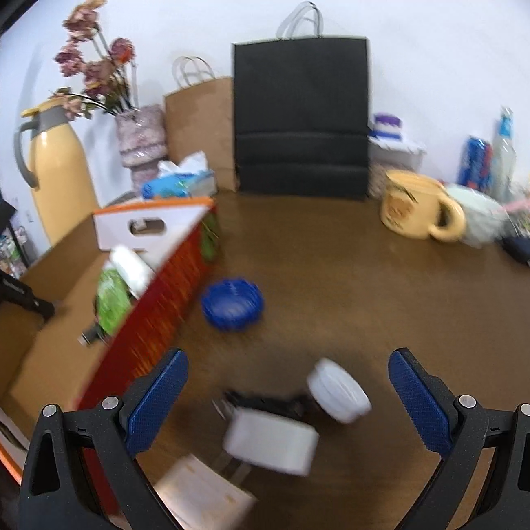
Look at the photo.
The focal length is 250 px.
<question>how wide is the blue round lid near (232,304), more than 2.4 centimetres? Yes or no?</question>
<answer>Yes.</answer>
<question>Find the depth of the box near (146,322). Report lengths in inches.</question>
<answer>6.1 inches.</answer>
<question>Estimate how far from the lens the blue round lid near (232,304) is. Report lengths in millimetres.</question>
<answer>221 millimetres.</answer>
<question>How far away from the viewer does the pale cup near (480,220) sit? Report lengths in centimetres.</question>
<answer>28.0 centimetres.</answer>
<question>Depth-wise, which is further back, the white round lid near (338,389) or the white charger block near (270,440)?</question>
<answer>The white round lid.</answer>
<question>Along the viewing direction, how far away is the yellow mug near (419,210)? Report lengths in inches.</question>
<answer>12.2 inches.</answer>
